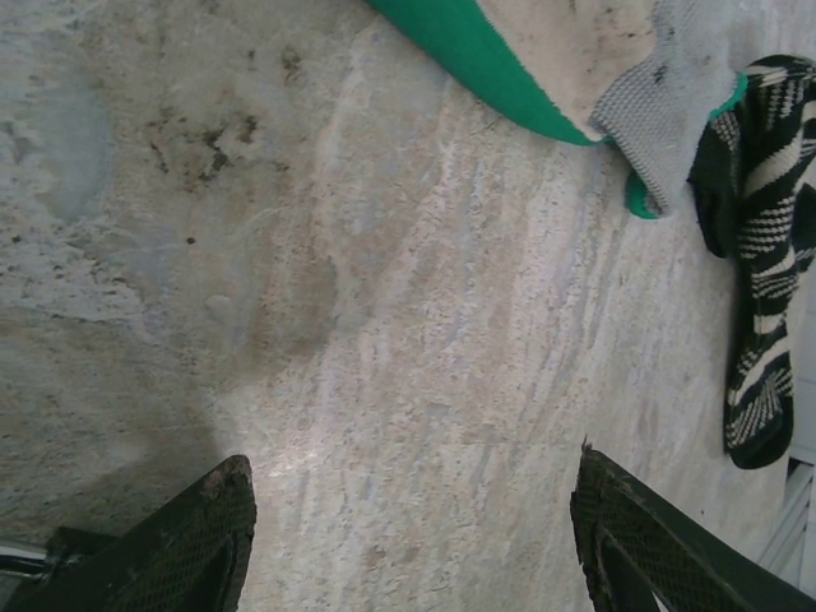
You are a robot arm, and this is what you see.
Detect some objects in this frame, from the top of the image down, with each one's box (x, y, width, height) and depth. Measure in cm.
- green and gray cloth: [368, 0, 377, 218]; 14.0 cm
- black and white sock: [690, 56, 126, 413]; 22.4 cm

